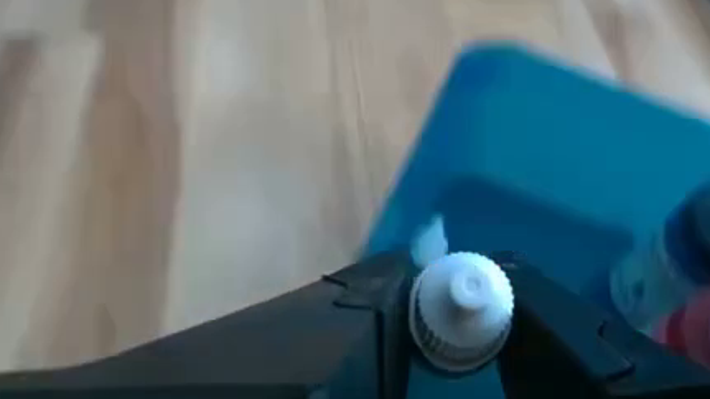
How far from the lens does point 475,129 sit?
0.21m

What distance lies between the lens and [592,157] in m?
0.21

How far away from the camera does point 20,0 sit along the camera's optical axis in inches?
10.92

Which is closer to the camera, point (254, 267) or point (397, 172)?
point (254, 267)

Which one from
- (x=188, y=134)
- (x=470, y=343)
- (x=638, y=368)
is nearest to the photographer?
(x=638, y=368)

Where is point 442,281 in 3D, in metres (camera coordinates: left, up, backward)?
(-0.014, -0.013, -0.083)

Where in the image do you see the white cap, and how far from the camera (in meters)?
(462,295), 0.080 meters

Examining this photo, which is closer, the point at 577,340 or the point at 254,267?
the point at 577,340

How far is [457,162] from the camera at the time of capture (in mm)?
225

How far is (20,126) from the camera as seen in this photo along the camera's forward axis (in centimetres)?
23.7

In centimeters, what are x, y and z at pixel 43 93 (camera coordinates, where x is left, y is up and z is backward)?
(13.7, 4.7, -24.7)

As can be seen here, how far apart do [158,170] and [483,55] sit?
0.14 meters

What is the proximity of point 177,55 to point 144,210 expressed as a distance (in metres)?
0.09

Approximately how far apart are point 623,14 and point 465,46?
11.2cm

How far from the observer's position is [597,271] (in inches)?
8.43

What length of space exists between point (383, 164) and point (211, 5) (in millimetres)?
132

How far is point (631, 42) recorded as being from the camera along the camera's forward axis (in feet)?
0.97

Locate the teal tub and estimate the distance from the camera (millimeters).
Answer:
(577,162), 211 millimeters

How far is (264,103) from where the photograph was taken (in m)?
0.25
